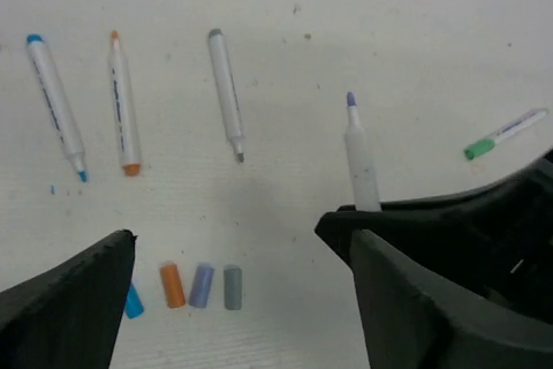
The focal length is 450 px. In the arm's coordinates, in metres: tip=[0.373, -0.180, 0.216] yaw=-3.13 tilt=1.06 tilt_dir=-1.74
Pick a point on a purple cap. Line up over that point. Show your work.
Purple cap: pixel (203, 277)
Going straight down, the gripper lands at: (175, 246)
Gap right in the image ≈ 0.021 m
Gap up in the image ≈ -0.022 m
Image right, in the arm's axes = (cos(yaw), sin(yaw)) = (cos(-3.13), sin(-3.13)) = (-1.000, -0.012)
Image up, in the arm's axes = (-sin(yaw), cos(yaw)) = (0.012, -1.000)
Move = gap right × image right + gap up × image up = 0.021 × (-1.000, -0.012) + (-0.022) × (0.012, -1.000) = (-0.021, 0.022) m
New position = tip + move = (0.373, -0.180) + (-0.021, 0.022) = (0.352, -0.158) m
Distance to move = √((-0.021)² + 0.022²) = 0.030 m
Lined up to begin with (within 0.02 m)? 0.030 ≥ 0.02, so no
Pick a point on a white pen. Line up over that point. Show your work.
White pen: pixel (42, 59)
Going straight down, the gripper lands at: (175, 246)
Gap right in the image ≈ -0.102 m
Gap up in the image ≈ 0.130 m
Image right, in the arm's axes = (cos(yaw), sin(yaw)) = (cos(-3.13), sin(-3.13)) = (-1.000, -0.012)
Image up, in the arm's axes = (-sin(yaw), cos(yaw)) = (0.012, -1.000)
Move = gap right × image right + gap up × image up = -0.102 × (-1.000, -0.012) + 0.130 × (0.012, -1.000) = (0.104, -0.129) m
New position = tip + move = (0.373, -0.180) + (0.104, -0.129) = (0.477, -0.309) m
Distance to move = √(0.104² + (-0.129)²) = 0.166 m
Lined up to begin with (within 0.02 m)? 0.166 ≥ 0.02, so no
